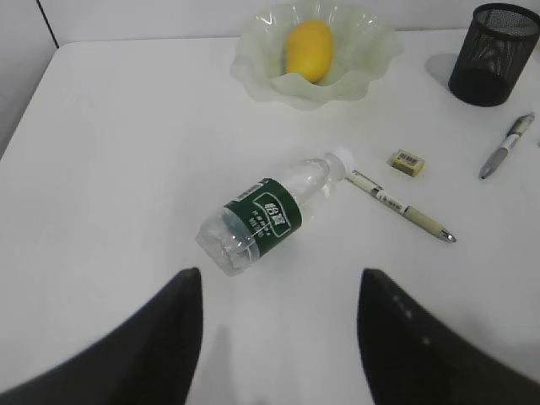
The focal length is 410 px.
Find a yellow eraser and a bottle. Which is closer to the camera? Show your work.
Yellow eraser: at (402, 160), depth: about 46.9 cm
Bottle: at (272, 208), depth: about 37.1 cm
Comparison: 37.1 < 46.9
Closer: bottle
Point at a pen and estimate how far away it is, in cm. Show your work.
Location: (407, 211)
Edge pixels: (350, 174), (455, 242)
Apparent size = sqrt((455 - 350)^2 + (242 - 174)^2) = 125 px
Actual size: about 12.7 cm
Depth = focal length * actual size / apparent size = 410 * 12.7 / 125 = 41.7 cm
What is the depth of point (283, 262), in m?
0.397
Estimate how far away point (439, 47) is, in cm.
63.9
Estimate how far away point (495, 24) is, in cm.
52.8
